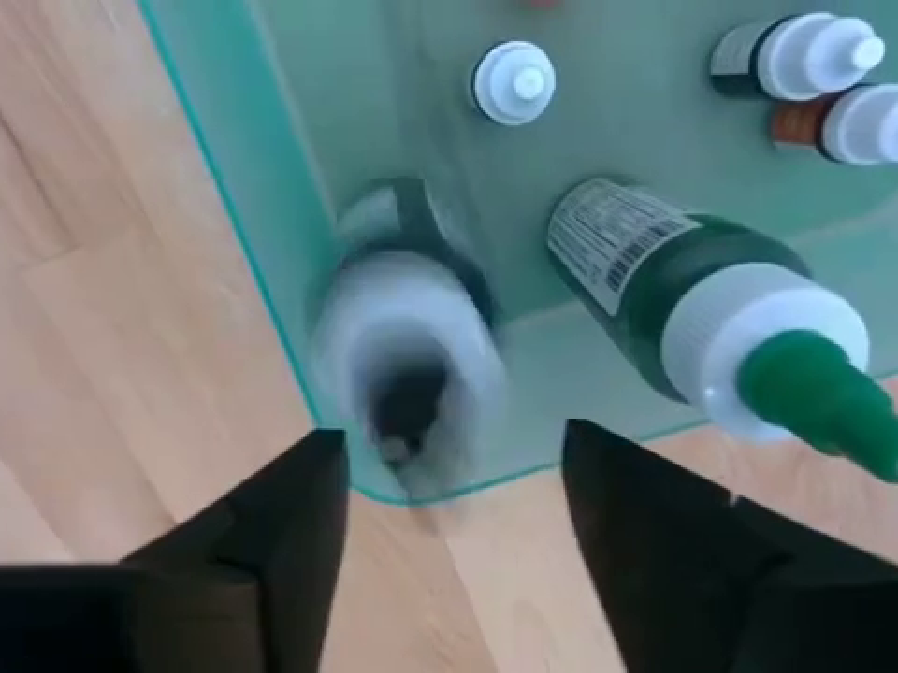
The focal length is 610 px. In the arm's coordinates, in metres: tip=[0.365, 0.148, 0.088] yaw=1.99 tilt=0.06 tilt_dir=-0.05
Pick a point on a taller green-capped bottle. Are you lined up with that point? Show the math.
Taller green-capped bottle: pixel (734, 320)
Going straight down, the gripper lands at: (440, 291)
Gap right in the image ≈ 0.039 m
Gap up in the image ≈ 0.028 m (measured in the arm's xy plane; from this camera angle, the point appears below the landing spot)
Image right, in the arm's axes = (cos(yaw), sin(yaw)) = (cos(1.99), sin(1.99)) = (-0.407, 0.913)
Image up, in the arm's axes = (-sin(yaw), cos(yaw)) = (-0.913, -0.407)
Move = gap right × image right + gap up × image up = 0.039 × (-0.407, 0.913) + 0.028 × (-0.913, -0.407) = (-0.041, 0.024) m
Goal = tip + move = (0.365, 0.148) + (-0.041, 0.024) = (0.324, 0.172) m
Distance to move = √((-0.041)² + 0.024²) = 0.048 m
Lined up (within 0.02 m)? 0.048 ≥ 0.02, so no
